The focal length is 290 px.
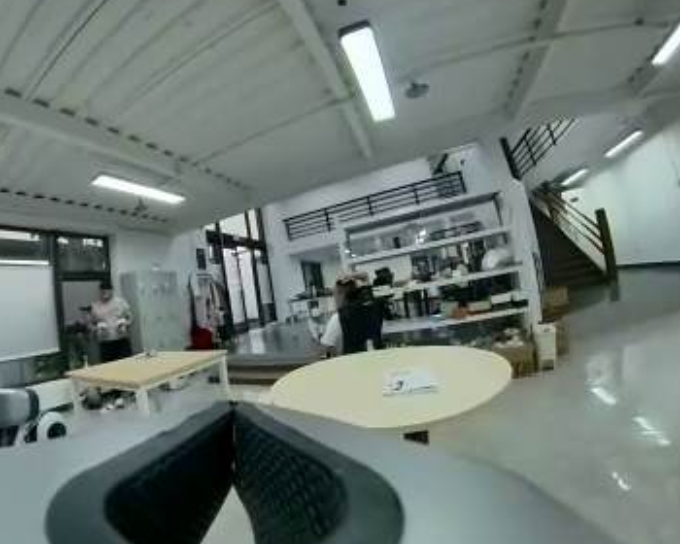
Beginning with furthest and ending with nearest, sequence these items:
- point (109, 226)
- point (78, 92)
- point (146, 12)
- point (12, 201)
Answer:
point (109, 226)
point (12, 201)
point (78, 92)
point (146, 12)

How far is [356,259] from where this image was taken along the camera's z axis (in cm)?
350.4

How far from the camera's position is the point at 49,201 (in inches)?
96.69

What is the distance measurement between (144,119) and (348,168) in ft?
8.925

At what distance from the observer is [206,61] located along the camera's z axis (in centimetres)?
161.6

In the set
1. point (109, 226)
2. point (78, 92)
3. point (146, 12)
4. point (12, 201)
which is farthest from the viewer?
point (109, 226)

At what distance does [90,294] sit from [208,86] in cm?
352.5

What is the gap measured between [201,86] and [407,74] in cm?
183.2

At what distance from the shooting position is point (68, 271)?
9.614 feet

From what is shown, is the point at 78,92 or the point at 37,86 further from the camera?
the point at 78,92

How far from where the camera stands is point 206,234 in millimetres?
5401

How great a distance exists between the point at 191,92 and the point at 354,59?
1.274m

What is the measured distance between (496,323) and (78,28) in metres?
4.643

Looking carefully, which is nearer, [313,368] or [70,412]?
[313,368]

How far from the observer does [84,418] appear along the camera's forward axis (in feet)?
7.352

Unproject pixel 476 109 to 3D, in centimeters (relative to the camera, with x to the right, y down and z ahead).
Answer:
(176.7, -189.5, 337.0)

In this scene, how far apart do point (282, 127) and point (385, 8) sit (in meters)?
1.540

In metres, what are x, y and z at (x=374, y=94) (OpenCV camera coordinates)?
(0.325, -1.328, 2.085)

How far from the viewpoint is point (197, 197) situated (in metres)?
3.950

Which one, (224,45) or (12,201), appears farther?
(12,201)

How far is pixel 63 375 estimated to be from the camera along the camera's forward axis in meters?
2.672

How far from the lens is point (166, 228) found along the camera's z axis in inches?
182.20

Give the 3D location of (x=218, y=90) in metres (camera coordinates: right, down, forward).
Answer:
(-0.884, -1.479, 1.954)
